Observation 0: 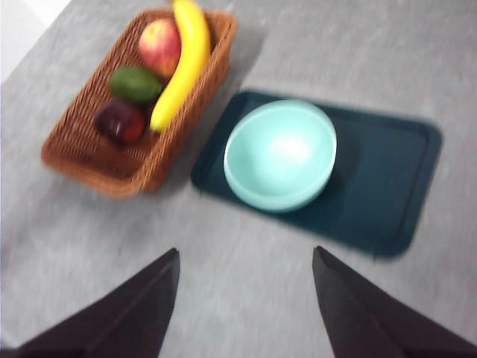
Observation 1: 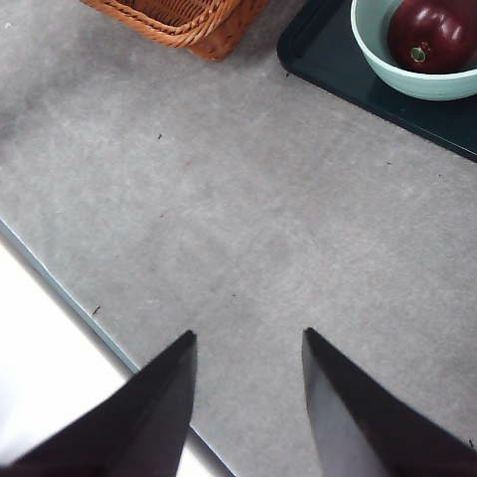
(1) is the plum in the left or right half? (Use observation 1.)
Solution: Right.
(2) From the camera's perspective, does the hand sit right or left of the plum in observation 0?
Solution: Right.
